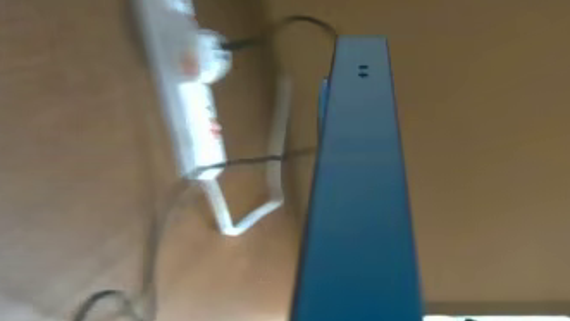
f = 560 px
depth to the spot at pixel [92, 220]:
45.7 centimeters
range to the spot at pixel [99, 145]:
47.8 centimeters
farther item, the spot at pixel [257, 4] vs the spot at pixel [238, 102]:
the spot at pixel [257, 4]
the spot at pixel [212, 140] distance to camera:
62.5 centimeters
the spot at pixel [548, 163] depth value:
86.6 centimeters
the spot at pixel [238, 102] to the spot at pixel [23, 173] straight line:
40.1 centimeters
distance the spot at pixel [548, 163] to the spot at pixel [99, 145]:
69.5 centimeters
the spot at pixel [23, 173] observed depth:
39.7 centimeters
